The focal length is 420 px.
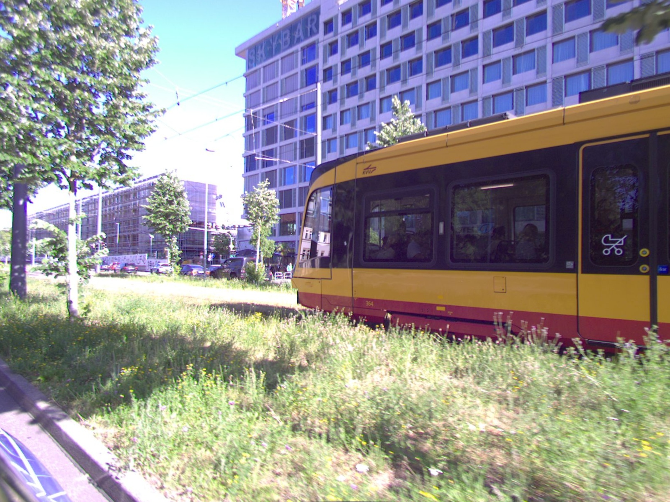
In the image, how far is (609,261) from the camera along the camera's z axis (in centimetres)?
471

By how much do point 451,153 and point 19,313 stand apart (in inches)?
349

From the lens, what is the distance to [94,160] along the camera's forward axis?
8896 mm

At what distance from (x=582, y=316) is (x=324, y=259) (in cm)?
451

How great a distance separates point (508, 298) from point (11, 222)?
12870 millimetres

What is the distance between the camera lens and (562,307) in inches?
200

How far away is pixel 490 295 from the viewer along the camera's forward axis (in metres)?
5.72

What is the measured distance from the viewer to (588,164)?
4890mm

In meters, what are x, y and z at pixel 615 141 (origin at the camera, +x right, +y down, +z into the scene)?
(3.31, -1.25, 4.76)

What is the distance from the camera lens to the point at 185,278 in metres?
26.9

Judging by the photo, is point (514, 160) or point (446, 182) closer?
point (514, 160)

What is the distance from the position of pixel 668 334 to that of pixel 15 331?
9081 millimetres

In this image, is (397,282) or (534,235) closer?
(534,235)

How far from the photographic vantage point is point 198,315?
31.1ft

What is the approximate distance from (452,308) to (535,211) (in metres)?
1.78

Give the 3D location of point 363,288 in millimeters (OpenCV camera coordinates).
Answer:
(508, 627, 7296)

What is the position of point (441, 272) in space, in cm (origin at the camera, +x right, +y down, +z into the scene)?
(162, 32, 625)

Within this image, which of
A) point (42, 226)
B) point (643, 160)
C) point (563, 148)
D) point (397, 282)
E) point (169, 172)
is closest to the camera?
point (643, 160)

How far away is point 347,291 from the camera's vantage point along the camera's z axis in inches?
297

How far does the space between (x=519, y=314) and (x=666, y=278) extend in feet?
5.43

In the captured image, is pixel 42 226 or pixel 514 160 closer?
pixel 514 160

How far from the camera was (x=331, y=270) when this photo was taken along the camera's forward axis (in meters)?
7.81

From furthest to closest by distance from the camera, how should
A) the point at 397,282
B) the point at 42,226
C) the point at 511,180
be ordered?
the point at 42,226 → the point at 397,282 → the point at 511,180
